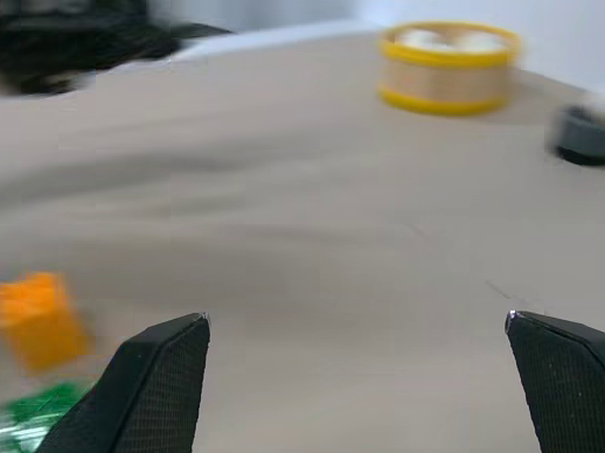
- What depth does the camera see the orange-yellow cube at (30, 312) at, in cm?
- 21.9 cm
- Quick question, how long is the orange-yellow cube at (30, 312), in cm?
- 4.7 cm
